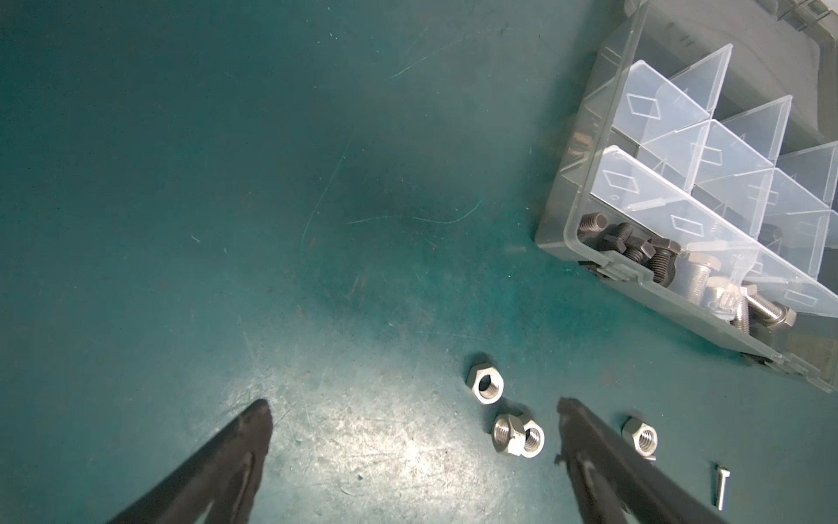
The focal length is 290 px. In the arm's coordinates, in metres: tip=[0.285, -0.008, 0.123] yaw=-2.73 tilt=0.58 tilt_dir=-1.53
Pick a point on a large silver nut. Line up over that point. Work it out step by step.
Large silver nut: pixel (484, 380)
Spot straight below the gripper: (372, 343)
Gap right in the image: about 0.085 m
Gap up in the image: about -0.030 m
Image right, in the arm's axes = (cos(yaw), sin(yaw)) = (cos(-2.73), sin(-2.73)) = (-0.916, -0.400)
Image up, in the arm's axes = (-sin(yaw), cos(yaw)) = (0.400, -0.916)
Move = gap right * image right + gap up * image up = 0.085 * (-0.916, -0.400) + (-0.030) * (0.400, -0.916) = (-0.090, -0.007) m
Goal = tip + move = (0.285, -0.008) + (-0.090, -0.007) = (0.195, -0.015) m
Distance to move = sqrt((-0.090)^2 + (-0.007)^2) = 0.090 m
Lined up to begin with (within 0.02 m)? 0.090 >= 0.02, so no
